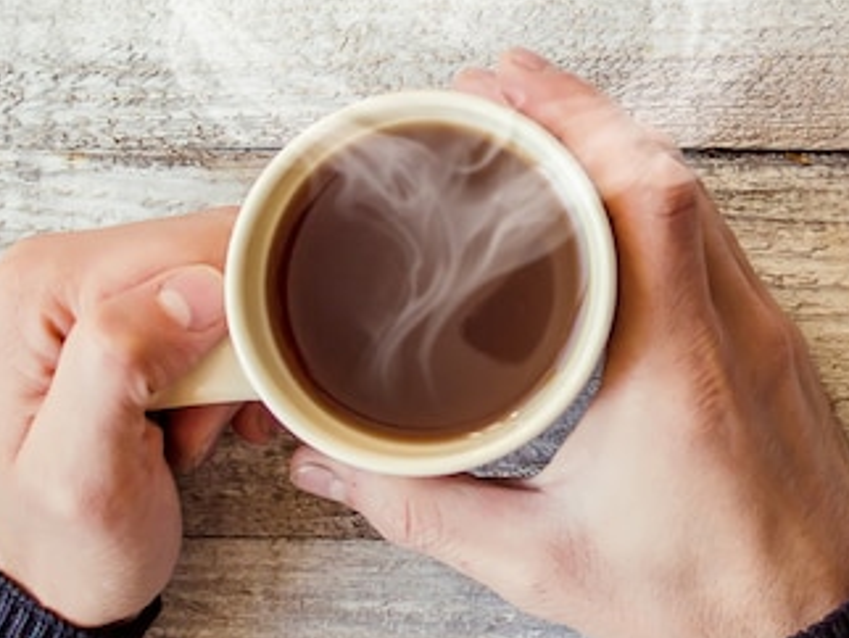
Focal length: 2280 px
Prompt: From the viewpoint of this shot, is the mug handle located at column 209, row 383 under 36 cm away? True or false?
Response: false

